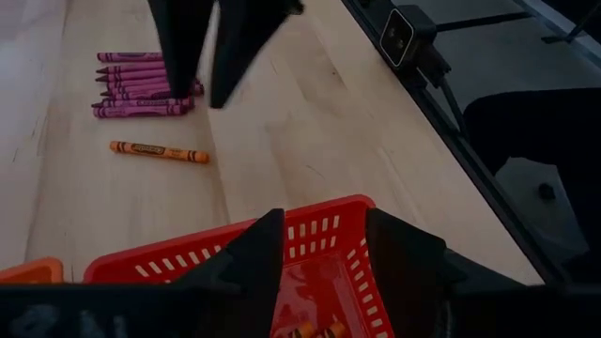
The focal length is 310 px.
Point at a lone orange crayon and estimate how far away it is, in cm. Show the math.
Position in the image: (160, 151)
Edge pixels: (109, 145), (209, 158)
Apparent span = √((209 - 109)² + (158 - 145)²) = 101 px
Physical span ≈ 8.7 cm
Depth = focal length × physical span / apparent span = 310 × 8.7 / 101 = 26.7 cm
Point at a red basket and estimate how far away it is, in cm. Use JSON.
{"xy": [310, 234], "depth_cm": 19.1}
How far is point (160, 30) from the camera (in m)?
0.183
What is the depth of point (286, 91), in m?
0.304
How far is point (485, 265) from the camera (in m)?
0.216
